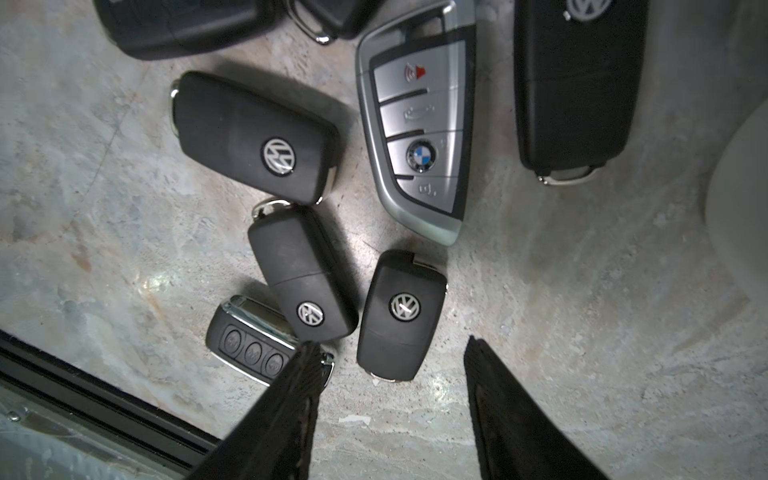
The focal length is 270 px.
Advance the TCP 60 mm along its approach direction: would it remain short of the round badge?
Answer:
No.
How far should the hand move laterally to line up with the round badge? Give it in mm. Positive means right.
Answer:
+5
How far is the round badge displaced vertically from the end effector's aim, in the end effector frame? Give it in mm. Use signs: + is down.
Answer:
-9
